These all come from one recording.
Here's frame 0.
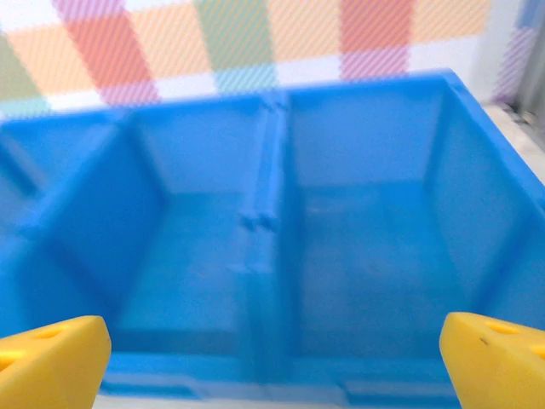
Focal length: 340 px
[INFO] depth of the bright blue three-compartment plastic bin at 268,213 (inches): 8
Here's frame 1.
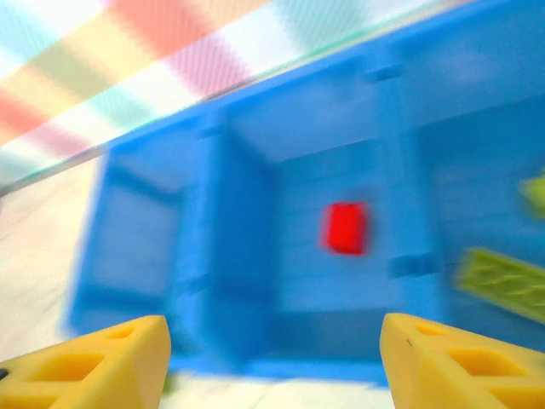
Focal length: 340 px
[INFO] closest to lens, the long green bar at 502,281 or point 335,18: long green bar at 502,281
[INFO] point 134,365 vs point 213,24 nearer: point 134,365
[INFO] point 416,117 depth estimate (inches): 12
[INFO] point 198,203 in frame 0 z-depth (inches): 15
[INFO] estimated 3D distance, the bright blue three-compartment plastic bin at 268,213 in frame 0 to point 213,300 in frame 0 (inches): 5
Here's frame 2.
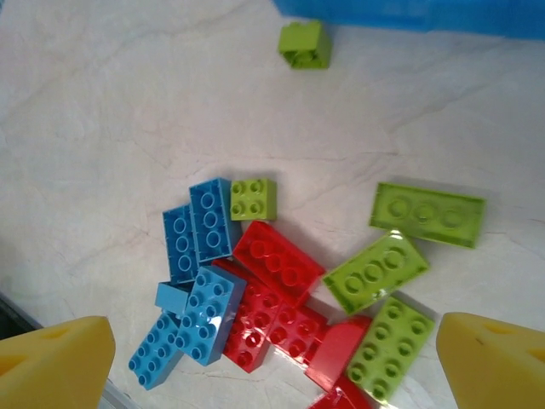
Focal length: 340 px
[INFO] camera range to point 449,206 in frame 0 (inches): 11
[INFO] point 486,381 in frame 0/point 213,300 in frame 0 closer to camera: point 486,381 in frame 0
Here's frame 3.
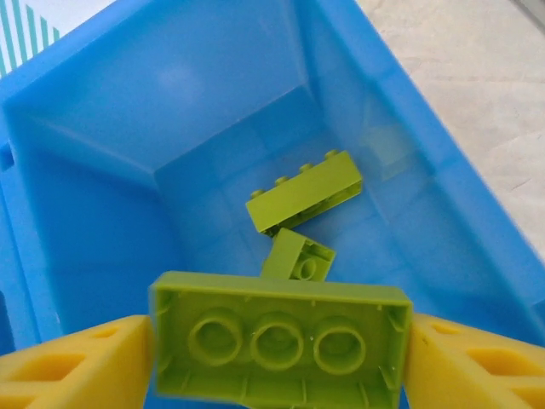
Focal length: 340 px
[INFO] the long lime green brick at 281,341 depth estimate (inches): 3
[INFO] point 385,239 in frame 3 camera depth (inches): 8
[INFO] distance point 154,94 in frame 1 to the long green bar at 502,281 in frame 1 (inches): 19
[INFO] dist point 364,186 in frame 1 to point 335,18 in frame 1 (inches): 9
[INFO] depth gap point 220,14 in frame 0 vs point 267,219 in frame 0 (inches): 9
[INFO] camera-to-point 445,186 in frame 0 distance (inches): 11
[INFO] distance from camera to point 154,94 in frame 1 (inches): 20
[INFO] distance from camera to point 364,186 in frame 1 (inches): 13
